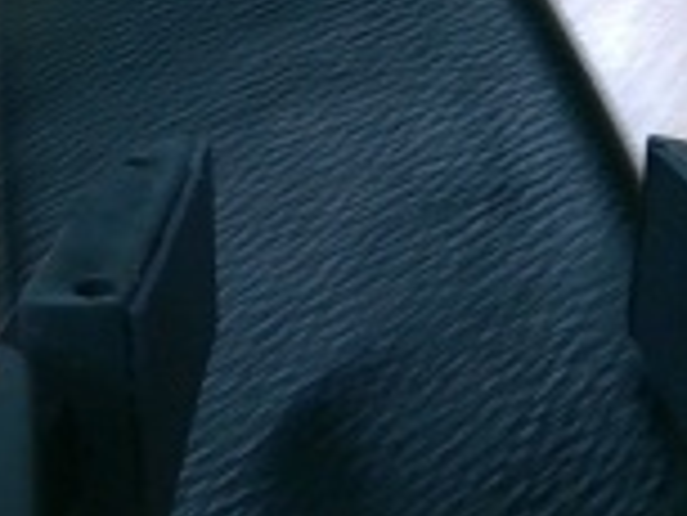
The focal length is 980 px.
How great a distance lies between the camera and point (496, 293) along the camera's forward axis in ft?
0.44

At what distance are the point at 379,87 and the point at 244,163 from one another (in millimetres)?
24

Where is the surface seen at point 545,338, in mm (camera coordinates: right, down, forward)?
(25, 10, 125)

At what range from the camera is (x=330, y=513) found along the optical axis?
12.2 cm

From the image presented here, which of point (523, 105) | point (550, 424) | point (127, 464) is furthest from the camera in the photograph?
point (523, 105)

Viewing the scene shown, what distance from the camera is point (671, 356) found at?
0.310ft

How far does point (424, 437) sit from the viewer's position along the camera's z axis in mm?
125

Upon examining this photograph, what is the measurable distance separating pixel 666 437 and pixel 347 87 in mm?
74

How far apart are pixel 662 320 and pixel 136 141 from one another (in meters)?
0.09

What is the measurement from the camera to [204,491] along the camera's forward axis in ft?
0.40

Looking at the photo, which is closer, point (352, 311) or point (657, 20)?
point (352, 311)

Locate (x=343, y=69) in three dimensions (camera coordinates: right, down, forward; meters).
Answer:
(0.000, -0.030, 0.155)

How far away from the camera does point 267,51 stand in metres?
0.16

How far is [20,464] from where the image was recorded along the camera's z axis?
60 millimetres

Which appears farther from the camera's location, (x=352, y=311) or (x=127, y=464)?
(x=352, y=311)

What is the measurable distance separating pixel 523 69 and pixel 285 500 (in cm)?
7.3

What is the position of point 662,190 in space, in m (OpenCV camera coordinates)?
(0.031, -0.007, 0.095)

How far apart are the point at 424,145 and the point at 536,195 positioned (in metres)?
0.02

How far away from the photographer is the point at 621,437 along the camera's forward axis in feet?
0.36

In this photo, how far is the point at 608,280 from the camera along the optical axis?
0.418ft

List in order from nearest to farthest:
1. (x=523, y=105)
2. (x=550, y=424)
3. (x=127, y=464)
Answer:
1. (x=127, y=464)
2. (x=550, y=424)
3. (x=523, y=105)

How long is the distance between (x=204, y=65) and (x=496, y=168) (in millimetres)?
52
